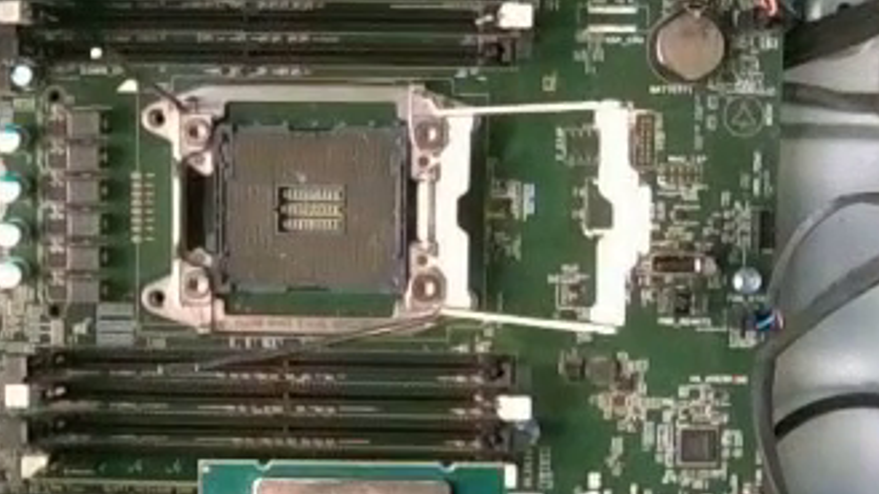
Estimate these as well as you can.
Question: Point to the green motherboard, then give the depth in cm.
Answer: (x=650, y=468), 33.1 cm

